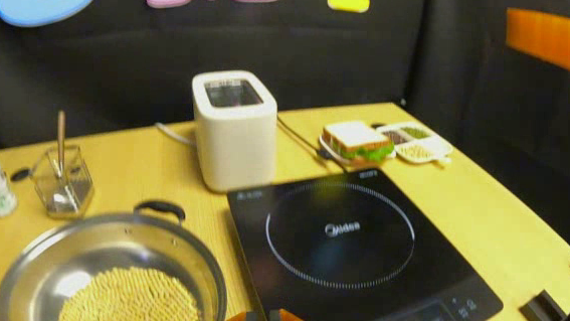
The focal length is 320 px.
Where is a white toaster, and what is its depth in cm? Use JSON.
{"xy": [235, 131], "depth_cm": 48.4}
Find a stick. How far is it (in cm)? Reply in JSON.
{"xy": [61, 139], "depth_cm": 50.5}
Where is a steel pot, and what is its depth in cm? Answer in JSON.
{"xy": [111, 300], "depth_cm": 33.6}
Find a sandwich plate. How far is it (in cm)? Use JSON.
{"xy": [359, 143], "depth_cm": 59.6}
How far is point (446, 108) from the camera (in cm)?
103.0
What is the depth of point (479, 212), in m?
0.476
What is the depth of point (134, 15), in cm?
67.7
